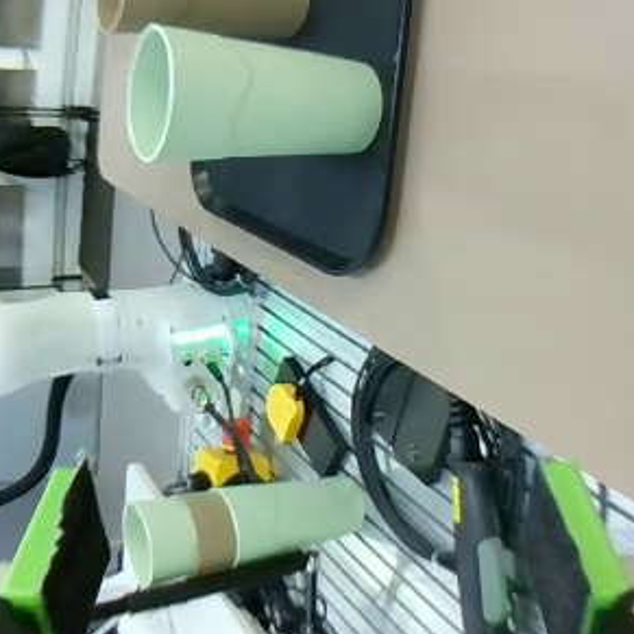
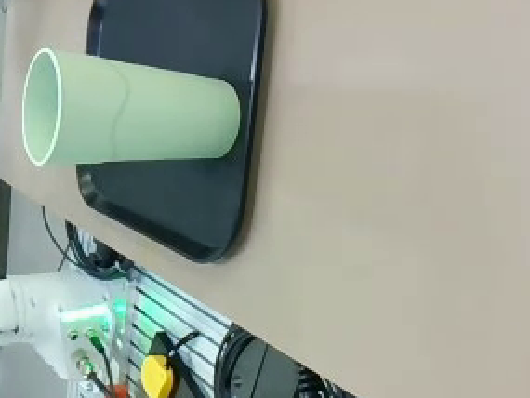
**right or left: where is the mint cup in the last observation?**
Left

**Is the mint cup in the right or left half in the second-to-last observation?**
Left

